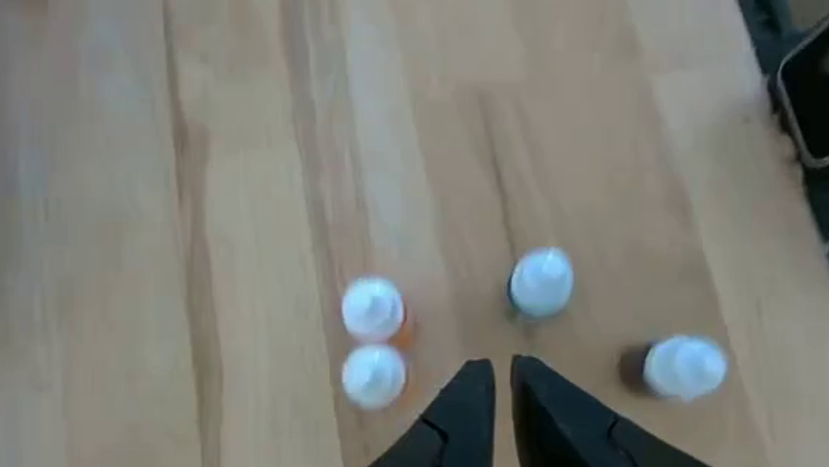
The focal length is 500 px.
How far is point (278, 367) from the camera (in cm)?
17.9
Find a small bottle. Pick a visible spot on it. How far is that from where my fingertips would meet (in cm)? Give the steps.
Where the fingertips would meet: at (496, 371), depth ≈ 11.0 cm
Small bottle: at (373, 376), depth ≈ 13.4 cm
Forward = object depth − fingertip depth = 13.4 − 11.0 = 2.4 cm
Right of the fingertips ≈ -3.1 cm
Down from the fingertips ≈ 0.6 cm
Straight-line distance = √(forward² + right² + down²) = √(2.4² + (-3.1)² + 0.6²) = 4.0 cm
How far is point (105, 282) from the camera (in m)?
0.185
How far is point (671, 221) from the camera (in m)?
0.187
